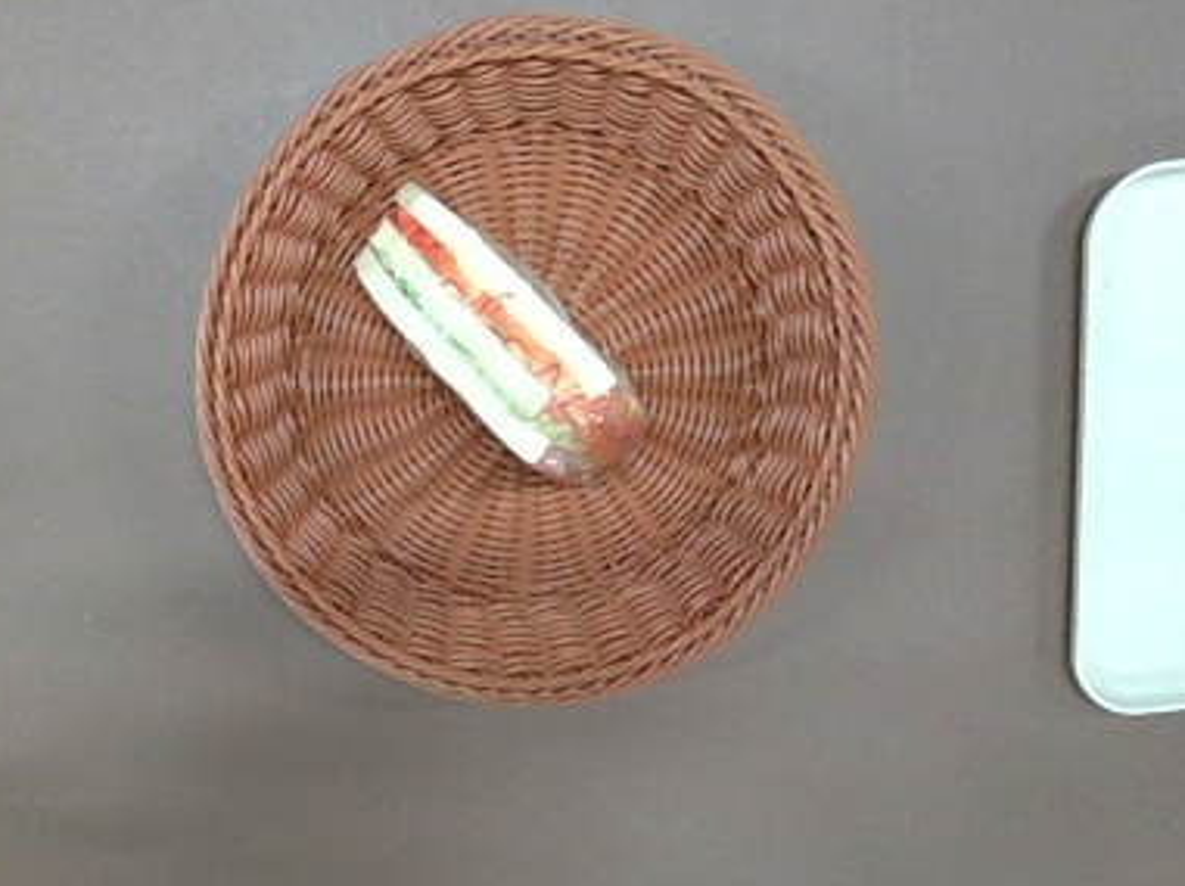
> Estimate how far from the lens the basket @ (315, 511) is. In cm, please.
57.1
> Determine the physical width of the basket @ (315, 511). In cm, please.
29.0
